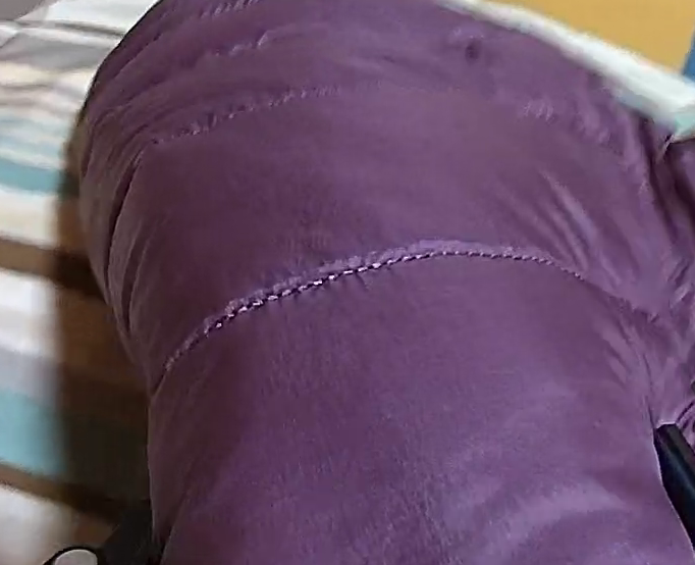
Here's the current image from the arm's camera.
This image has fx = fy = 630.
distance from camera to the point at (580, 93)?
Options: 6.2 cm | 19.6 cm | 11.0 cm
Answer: 19.6 cm
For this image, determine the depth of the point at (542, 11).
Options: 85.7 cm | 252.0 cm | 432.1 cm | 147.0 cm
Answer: 85.7 cm
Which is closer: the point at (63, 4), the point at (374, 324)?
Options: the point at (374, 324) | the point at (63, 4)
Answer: the point at (374, 324)
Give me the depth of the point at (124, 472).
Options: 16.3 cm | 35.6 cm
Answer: 16.3 cm
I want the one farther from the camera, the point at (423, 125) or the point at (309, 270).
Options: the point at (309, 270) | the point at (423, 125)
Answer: the point at (423, 125)
